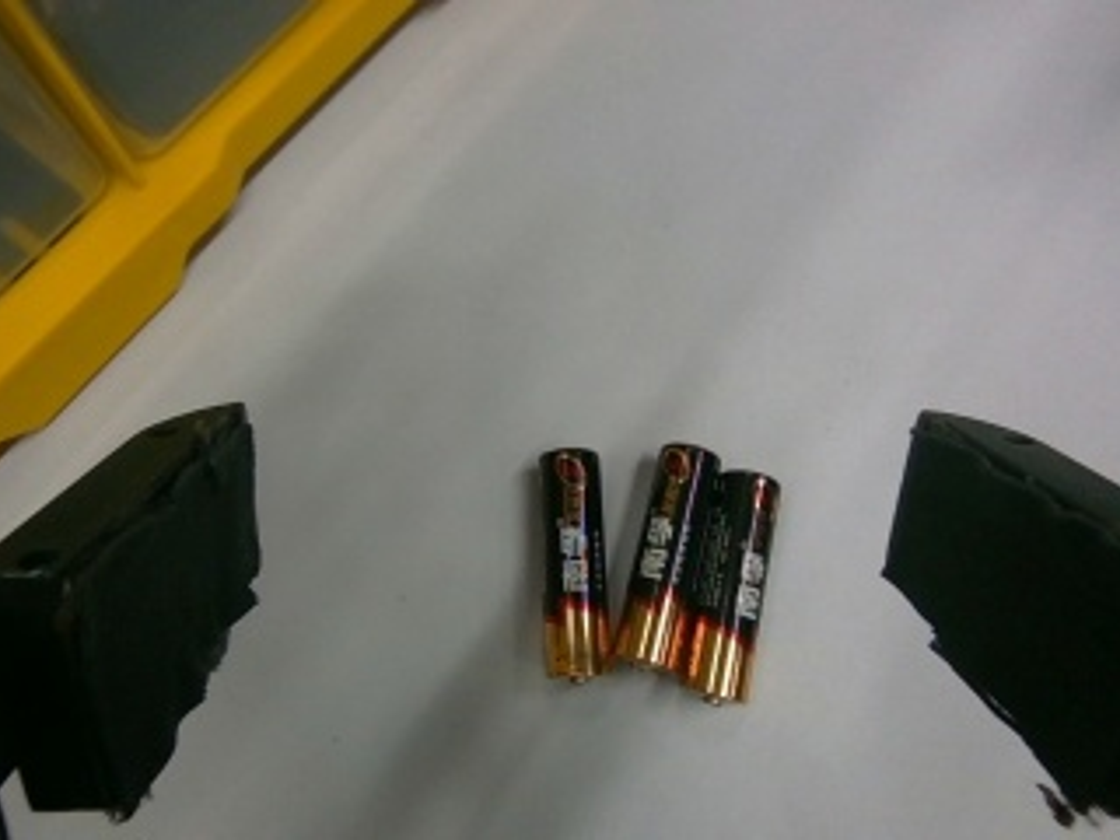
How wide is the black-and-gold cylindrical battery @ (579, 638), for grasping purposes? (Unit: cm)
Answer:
1.2 cm
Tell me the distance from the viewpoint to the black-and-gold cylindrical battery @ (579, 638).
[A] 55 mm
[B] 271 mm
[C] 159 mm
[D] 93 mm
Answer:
[C] 159 mm
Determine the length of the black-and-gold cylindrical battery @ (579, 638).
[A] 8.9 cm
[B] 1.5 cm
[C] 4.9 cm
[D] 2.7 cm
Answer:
[C] 4.9 cm
